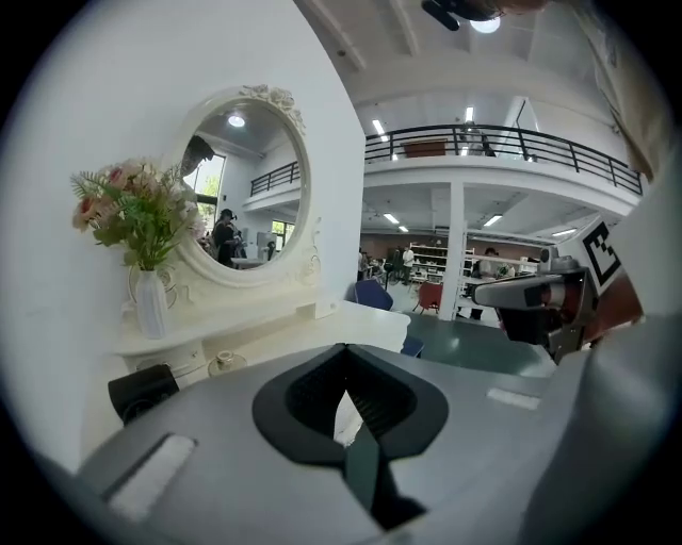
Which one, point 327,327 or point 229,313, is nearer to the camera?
point 229,313

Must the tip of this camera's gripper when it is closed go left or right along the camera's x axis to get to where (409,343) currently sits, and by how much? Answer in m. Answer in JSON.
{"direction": "right", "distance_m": 0.463}

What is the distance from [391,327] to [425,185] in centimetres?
291.7

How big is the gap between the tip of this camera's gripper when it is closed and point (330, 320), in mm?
509

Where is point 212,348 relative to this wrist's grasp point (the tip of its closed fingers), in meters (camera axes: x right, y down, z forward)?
(-0.340, 0.146, 0.212)

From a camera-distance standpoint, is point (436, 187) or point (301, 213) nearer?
point (301, 213)

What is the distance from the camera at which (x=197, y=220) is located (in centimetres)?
26.8

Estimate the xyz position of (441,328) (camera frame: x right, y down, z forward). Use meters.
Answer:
(1.505, 0.875, 2.148)

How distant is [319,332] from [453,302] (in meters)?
2.731

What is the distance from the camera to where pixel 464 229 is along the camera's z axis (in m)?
2.209

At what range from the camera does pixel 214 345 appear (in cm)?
33.6

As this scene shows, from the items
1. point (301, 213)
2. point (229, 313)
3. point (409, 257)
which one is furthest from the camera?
point (409, 257)

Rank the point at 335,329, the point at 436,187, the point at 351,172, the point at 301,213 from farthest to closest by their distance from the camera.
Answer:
the point at 436,187, the point at 351,172, the point at 301,213, the point at 335,329

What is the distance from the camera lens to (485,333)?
1887 mm

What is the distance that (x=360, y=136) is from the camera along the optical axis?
3.393ft

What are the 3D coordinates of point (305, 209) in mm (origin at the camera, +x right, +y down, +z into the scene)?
(-152, -253, 622)

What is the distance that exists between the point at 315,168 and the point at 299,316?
2.036ft

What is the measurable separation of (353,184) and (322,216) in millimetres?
465

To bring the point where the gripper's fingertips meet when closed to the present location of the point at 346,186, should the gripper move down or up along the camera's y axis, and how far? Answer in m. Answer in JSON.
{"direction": "up", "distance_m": 0.569}

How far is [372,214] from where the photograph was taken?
442.9 centimetres

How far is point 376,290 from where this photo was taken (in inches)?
48.94

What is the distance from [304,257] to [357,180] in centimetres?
77.2

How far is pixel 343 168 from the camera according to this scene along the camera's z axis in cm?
84.9

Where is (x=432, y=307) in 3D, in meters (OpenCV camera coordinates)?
(1.793, 0.725, 2.946)

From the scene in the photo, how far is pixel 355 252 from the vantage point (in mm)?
1179

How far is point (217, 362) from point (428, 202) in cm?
443.7
